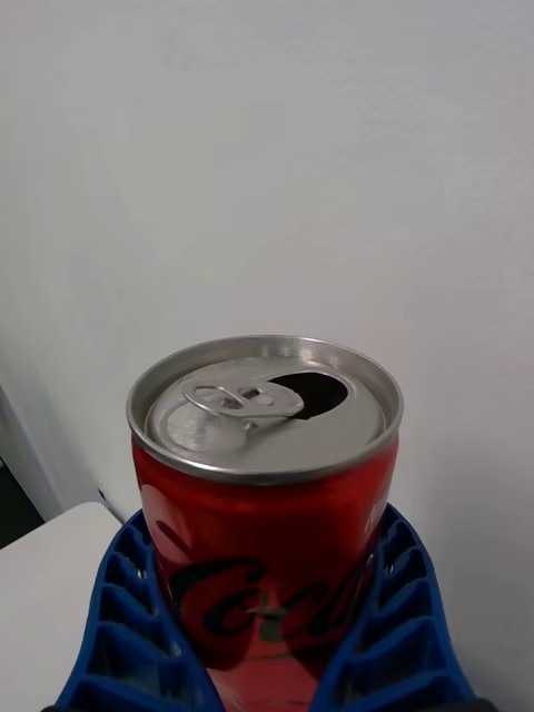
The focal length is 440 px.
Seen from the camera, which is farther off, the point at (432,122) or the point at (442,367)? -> point at (442,367)
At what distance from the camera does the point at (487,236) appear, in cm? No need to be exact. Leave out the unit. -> 14
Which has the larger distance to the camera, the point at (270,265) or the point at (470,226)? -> point at (270,265)
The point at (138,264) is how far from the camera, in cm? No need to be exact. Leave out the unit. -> 34
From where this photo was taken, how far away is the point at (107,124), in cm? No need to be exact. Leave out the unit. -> 29
